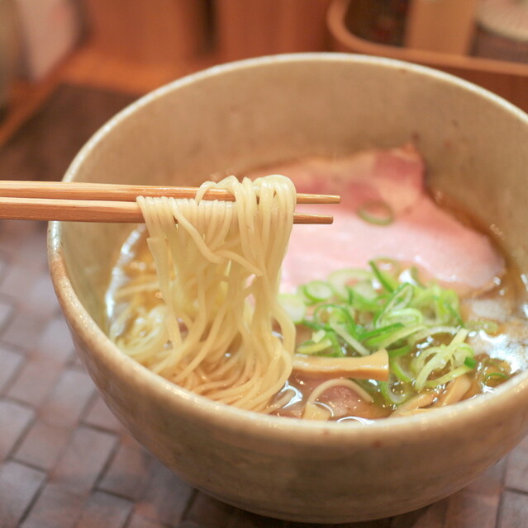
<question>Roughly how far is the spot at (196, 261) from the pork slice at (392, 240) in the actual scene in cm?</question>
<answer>about 8.4 centimeters</answer>
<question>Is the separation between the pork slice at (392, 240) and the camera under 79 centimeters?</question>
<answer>yes</answer>
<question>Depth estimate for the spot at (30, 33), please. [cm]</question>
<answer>about 43.4 centimeters</answer>
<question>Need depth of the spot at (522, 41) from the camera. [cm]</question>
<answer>about 38.1 centimeters</answer>
